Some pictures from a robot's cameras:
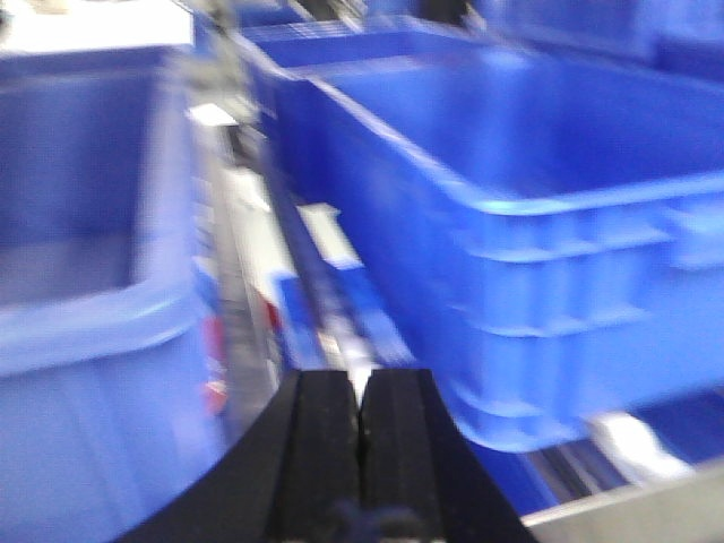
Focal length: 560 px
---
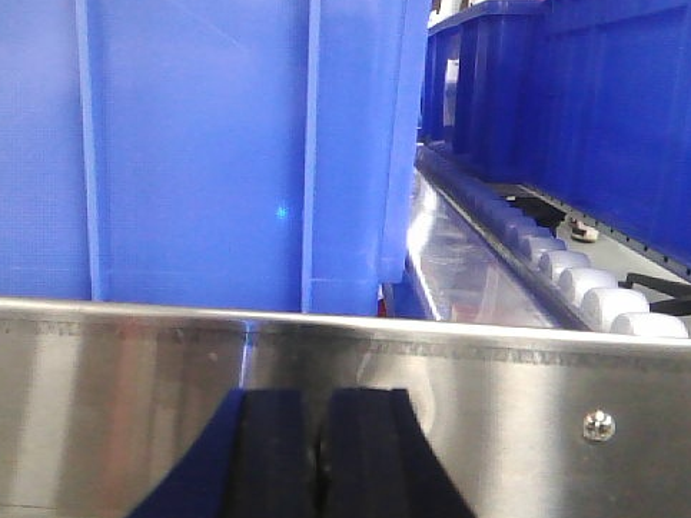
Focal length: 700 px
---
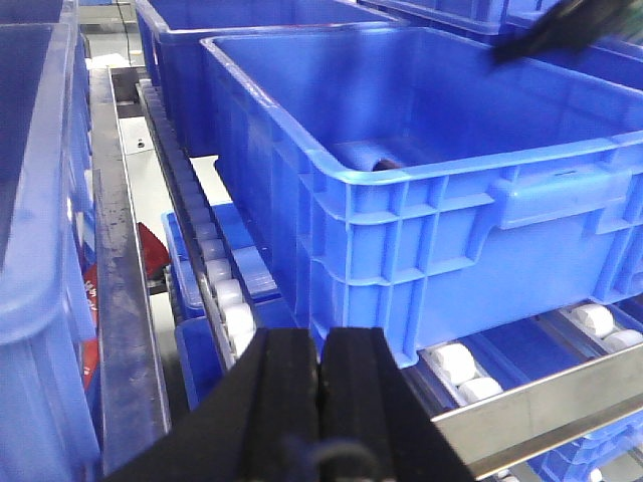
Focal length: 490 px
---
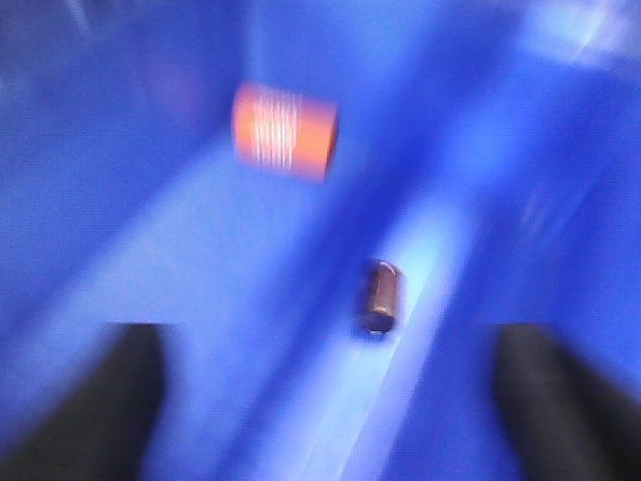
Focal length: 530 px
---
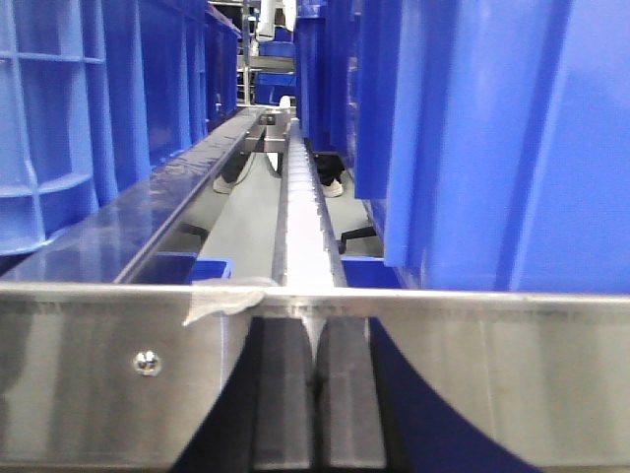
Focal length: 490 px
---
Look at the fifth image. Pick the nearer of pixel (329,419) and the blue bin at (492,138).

Of pixel (329,419) and the blue bin at (492,138), the one in front from the camera's view is pixel (329,419).

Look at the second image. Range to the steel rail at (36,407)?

From the lens, the steel rail at (36,407) is about 21.8 centimeters away.

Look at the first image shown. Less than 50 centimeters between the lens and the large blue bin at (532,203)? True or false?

true

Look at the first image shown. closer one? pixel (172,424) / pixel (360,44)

In the comparison between pixel (172,424) and pixel (360,44), the closer to the camera is pixel (172,424).

